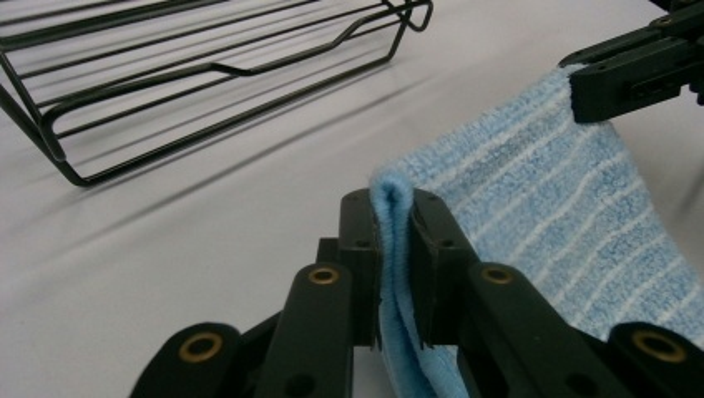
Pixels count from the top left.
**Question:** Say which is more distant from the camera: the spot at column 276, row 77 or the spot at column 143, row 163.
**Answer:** The spot at column 276, row 77.

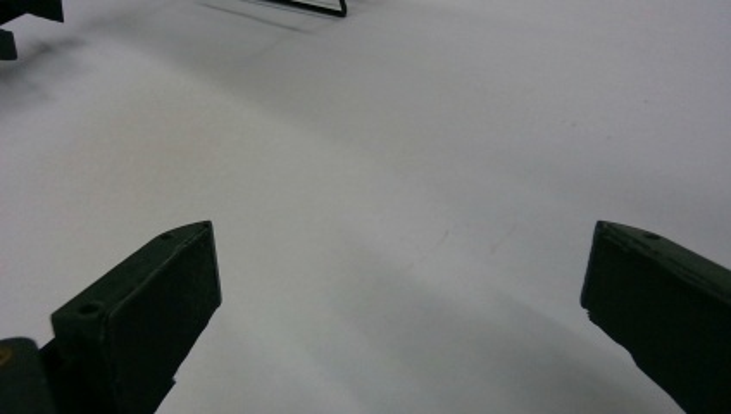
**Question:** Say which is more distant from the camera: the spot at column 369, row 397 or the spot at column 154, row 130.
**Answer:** The spot at column 154, row 130.

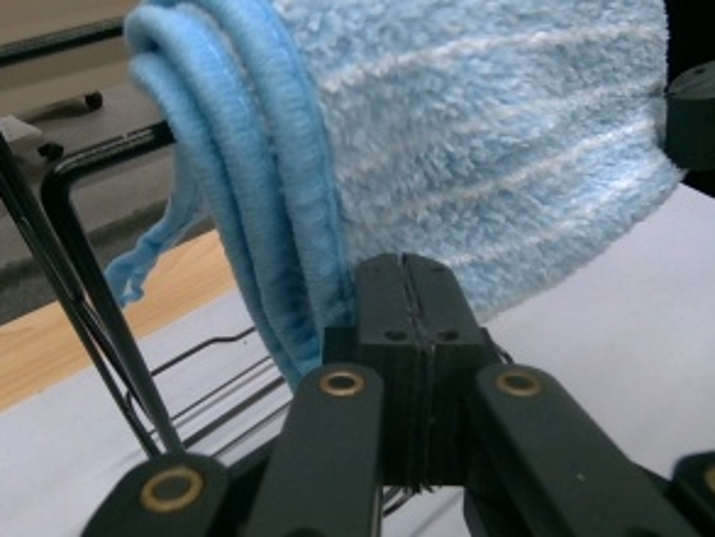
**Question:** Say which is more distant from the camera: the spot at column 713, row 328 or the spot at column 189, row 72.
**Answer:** The spot at column 713, row 328.

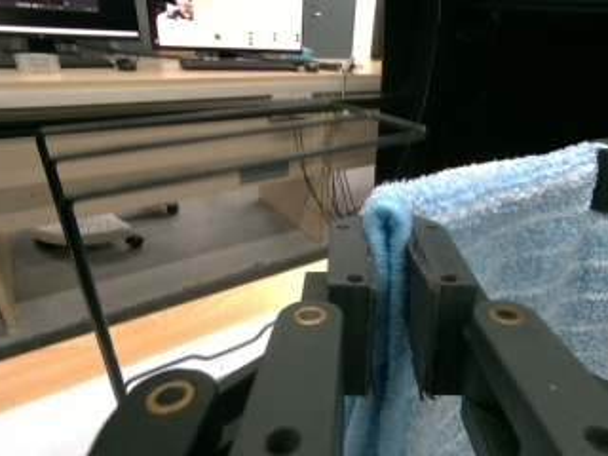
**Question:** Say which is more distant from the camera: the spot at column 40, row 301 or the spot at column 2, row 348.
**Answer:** The spot at column 40, row 301.

